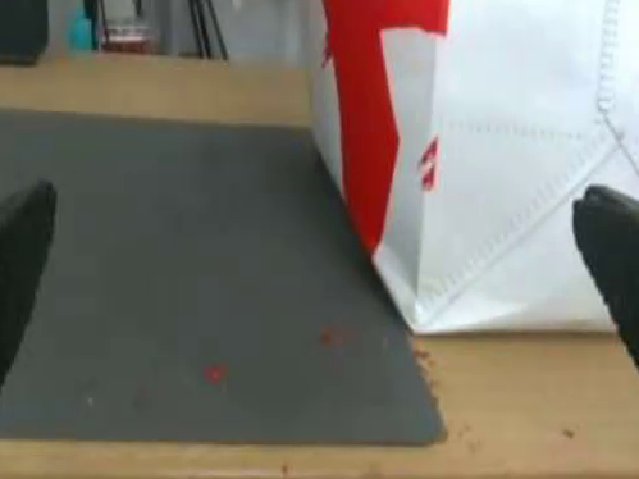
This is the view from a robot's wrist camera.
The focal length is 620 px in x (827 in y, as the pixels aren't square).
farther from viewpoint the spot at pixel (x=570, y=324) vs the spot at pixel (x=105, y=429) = the spot at pixel (x=570, y=324)
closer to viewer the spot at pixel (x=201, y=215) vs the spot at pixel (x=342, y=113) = the spot at pixel (x=342, y=113)
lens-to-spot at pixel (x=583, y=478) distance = 0.29 m
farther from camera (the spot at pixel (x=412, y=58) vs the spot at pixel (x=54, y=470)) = the spot at pixel (x=412, y=58)
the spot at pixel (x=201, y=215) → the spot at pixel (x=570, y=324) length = 0.25 m
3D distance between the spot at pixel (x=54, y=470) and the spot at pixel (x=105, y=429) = 0.03 m
